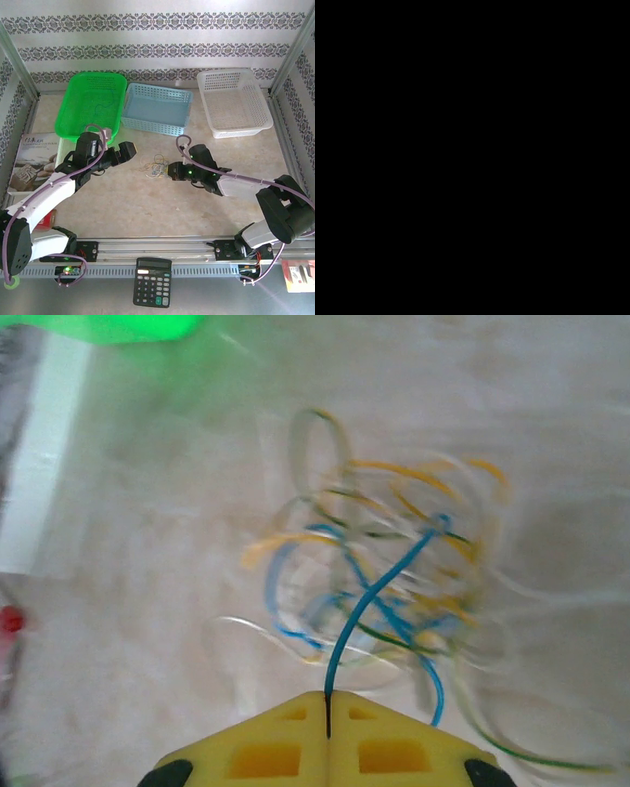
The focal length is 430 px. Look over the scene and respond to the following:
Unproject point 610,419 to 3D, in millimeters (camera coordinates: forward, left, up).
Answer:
(125, -89, 39)

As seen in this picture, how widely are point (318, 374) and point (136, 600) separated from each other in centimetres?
19.1

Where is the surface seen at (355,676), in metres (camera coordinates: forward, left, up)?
(0.167, -0.016, -0.050)

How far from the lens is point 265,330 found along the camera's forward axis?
24.9 centimetres

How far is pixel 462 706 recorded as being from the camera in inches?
5.44

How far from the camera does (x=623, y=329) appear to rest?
0.417ft

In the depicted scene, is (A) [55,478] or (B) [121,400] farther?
(A) [55,478]

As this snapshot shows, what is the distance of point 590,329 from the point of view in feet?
0.436

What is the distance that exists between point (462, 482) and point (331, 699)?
99mm

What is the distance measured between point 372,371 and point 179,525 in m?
0.153

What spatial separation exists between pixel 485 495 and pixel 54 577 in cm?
39.6

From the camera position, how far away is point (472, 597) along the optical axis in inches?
5.62

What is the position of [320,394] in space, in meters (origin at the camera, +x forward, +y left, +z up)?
(0.209, -0.003, 0.077)

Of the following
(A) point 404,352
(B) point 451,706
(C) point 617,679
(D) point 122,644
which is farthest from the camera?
(D) point 122,644

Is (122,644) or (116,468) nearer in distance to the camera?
(122,644)

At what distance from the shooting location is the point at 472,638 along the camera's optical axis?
0.459 feet

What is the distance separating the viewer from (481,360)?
156 mm

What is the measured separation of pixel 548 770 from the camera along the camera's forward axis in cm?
11.9

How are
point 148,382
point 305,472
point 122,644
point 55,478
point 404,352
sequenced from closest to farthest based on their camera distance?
1. point 404,352
2. point 305,472
3. point 122,644
4. point 148,382
5. point 55,478

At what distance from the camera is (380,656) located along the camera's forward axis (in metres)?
0.161

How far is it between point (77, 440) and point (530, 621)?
1.453 feet

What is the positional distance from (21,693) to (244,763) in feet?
1.443

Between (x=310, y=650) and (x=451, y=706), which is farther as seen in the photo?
(x=310, y=650)
